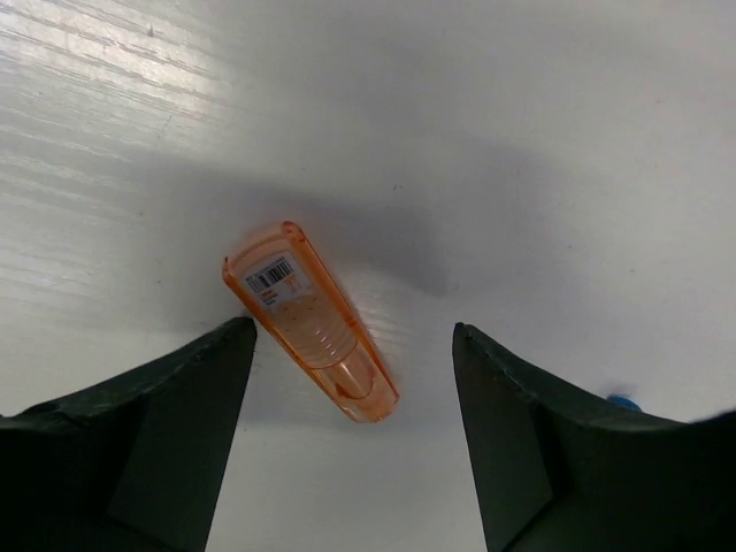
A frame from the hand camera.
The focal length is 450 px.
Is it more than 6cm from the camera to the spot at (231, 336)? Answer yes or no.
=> Yes
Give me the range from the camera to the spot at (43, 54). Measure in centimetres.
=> I'd estimate 10.9cm.
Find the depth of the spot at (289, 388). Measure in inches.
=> 6.5in or so.
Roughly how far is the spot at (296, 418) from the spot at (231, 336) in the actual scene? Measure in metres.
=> 0.057m
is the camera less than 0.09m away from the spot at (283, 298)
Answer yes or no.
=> No
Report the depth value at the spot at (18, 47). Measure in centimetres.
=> 10.7cm.
